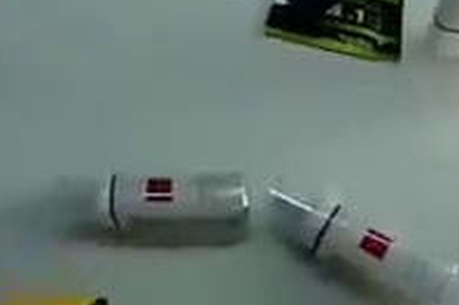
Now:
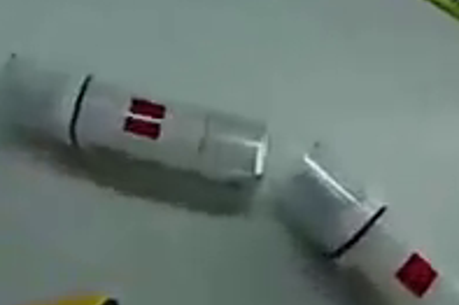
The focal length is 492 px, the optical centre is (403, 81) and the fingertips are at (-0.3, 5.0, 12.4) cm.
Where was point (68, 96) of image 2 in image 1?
[103, 192]
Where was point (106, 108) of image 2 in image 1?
[131, 193]
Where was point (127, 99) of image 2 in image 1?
[144, 182]
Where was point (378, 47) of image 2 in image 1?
[311, 100]
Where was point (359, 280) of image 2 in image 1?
[339, 263]
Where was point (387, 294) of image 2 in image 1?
[362, 266]
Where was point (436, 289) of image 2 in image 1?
[393, 252]
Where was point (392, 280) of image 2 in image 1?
[361, 254]
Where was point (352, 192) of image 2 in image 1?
[309, 204]
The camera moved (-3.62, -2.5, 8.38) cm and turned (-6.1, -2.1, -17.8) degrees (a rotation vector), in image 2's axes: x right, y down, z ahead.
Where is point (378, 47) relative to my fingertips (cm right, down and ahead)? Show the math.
Match in image 1: (311, 100)
Lens distortion: small
Without the rotation = (311, 100) rotated by (6.1, 2.1, 17.8) degrees = (336, 22)
Shift in x = 336 − 378 = -42 px
Pixels from centre = 336 − 403 = -67 px
Depth = (focal length × move right − pixels from centre × move ahead) / shift = (492 × (-3.62) − (-67) × 8.38) / (-42) = (-1781.04 − (-561.46)) / (-42) = -1219.58 / (-42) = 29.0 cm
Right of the camera = (x − centre x) × depth / focal length = (378 − 403) × 29.0 / 492 = -1.5 cm
Down from the camera = (y − centre y) × depth / focal length = (47 − 81) × 29.0 / 492 = -2.0 cm
Offset = (right, down, depth) − fingertips = (-1.5, -2.0, 29.0) − (-0.3, 5.0, 12.4) = (-1.2, -7.0, 16.6) cm
Between the fingers? no
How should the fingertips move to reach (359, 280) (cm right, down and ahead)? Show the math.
Match in image 1: (339, 263)
Lens distortion: large, but it mostly cancels out here
Without the rotation = (339, 263) rotated by (6.1, 2.1, 17.8) degrees = (316, 181)
Shift in y = 181 − 280 = -99 px
Pixels from centre = 181 − 81 = 100 px
Depth = (focal length × move down − pixels from centre × move ahead) / shift = (492 × (-2.5) − 100 × 8.38) / (-99) = (-1230 − 838) / (-99) = -2068 / (-99) = 20.9 cm
Right of the camera ≈ -2.0 cm
Down from the camera ≈ 9.0 cm
Offset = (right, down, depth) − fingertips = (-2.0, 9.0, 20.9) − (-0.3, 5.0, 12.4) = (-1.7, 4.0, 8.5) cm
Between the fingers? no
